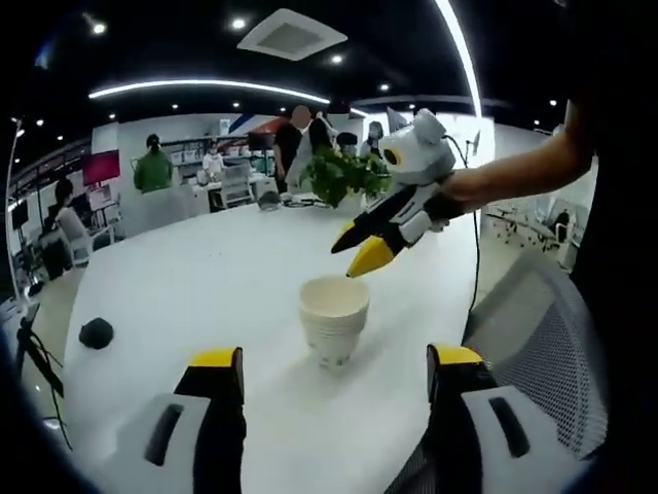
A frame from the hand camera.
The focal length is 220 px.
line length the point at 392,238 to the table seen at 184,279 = 47.0 cm
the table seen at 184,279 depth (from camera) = 41.8 cm
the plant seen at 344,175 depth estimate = 80.7 cm
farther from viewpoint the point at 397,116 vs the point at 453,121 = the point at 453,121
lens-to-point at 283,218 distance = 90.2 cm
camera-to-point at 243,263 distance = 50.5 cm
